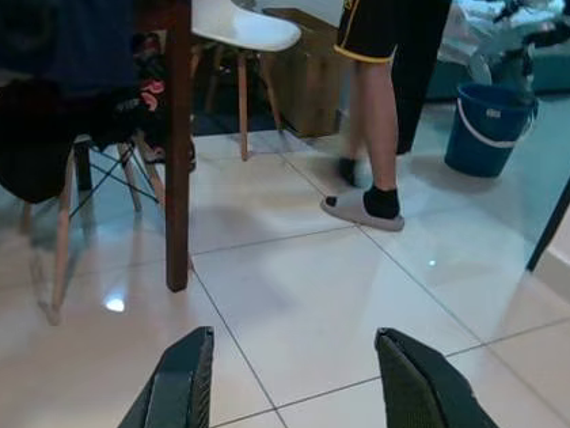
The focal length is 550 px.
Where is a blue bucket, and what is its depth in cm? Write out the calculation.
Pixel: (483, 131)
Opposite edges: (453, 123), (520, 138)
Apparent span = √((520 - 453)² + (138 - 123)²) = 69 px
Actual span ≈ 22.0 cm
Depth = focal length · actual span / apparent span = 550 · 22.0 / 69 = 175.4 cm
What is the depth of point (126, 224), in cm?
146.2
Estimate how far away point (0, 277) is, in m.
1.232
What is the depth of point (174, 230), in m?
1.163
